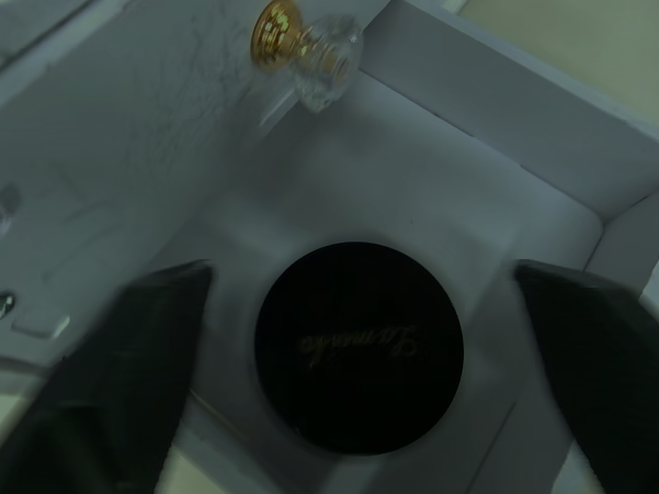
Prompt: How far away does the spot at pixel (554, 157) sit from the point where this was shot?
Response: Approximately 5.7 in

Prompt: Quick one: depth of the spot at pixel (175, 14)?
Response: Approximately 2.5 in

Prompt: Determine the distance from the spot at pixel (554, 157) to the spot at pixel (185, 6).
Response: Approximately 5.0 in

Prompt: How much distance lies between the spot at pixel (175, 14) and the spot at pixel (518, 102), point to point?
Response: Approximately 4.4 in

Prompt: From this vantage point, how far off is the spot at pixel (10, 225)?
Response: Approximately 2.3 in

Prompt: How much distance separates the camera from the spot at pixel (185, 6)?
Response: Approximately 2.5 in

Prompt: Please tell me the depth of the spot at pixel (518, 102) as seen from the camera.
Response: Approximately 5.4 in

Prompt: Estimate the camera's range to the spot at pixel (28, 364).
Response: Approximately 3.1 in

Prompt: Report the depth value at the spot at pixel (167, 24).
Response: Approximately 2.5 in

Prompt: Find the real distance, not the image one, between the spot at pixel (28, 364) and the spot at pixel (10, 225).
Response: Approximately 1.3 in

